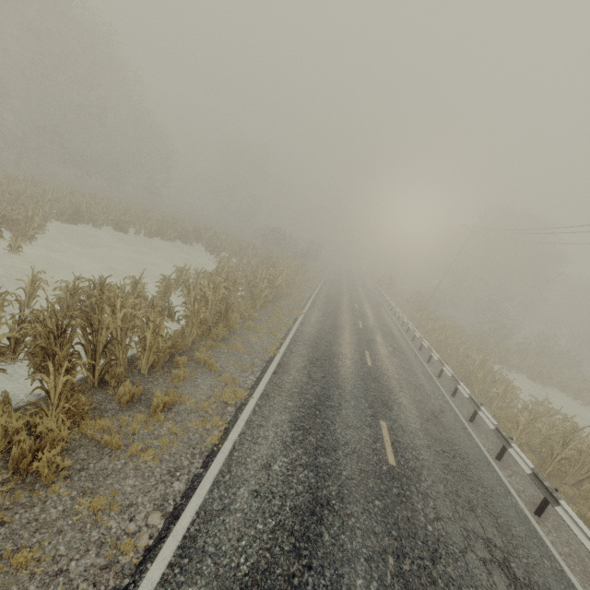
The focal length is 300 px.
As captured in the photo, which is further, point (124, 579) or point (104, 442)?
point (104, 442)

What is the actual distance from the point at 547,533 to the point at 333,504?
19.1 feet

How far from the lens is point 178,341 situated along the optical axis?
8500mm

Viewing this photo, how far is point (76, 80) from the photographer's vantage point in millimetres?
26969

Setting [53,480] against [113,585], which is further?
[53,480]

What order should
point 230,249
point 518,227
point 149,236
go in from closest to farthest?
1. point 149,236
2. point 230,249
3. point 518,227

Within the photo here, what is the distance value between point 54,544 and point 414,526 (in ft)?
18.4

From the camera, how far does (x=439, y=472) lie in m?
7.31

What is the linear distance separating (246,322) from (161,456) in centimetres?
748

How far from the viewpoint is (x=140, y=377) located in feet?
23.4

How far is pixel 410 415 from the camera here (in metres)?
9.64

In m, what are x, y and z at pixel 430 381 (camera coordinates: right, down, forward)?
(6.38, 4.04, 13.84)

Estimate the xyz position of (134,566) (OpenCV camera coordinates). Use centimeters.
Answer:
(-201, 339, 368)

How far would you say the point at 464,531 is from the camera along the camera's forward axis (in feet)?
19.0

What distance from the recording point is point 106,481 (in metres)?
4.56

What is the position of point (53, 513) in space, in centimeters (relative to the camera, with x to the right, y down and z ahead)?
(-323, 291, 394)

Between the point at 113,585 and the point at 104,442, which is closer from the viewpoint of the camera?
the point at 113,585

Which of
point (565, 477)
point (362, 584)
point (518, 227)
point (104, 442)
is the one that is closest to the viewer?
point (362, 584)

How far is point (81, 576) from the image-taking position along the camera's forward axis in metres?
3.45

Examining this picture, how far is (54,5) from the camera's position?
23.5m
